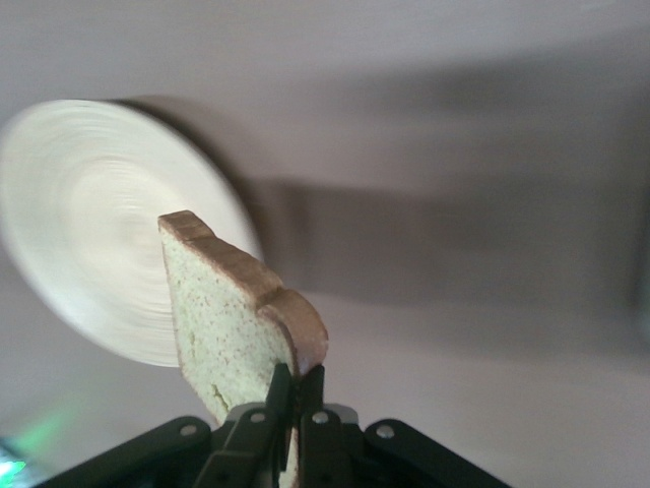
depth from camera for the bread at 239,314 The photo places the bread at 239,314 at a depth of 18.1 cm.
depth from camera for the surface at 139,230 The photo places the surface at 139,230 at a depth of 41.3 cm.
depth from camera for the surface at 314,419 The photo places the surface at 314,419 at a depth of 11.6 cm.
depth from camera for the surface at 125,323 The photo places the surface at 125,323 at a depth of 47.2 cm.
depth from camera for the surface at 546,441 The photo places the surface at 546,441 at a depth of 41.2 cm.
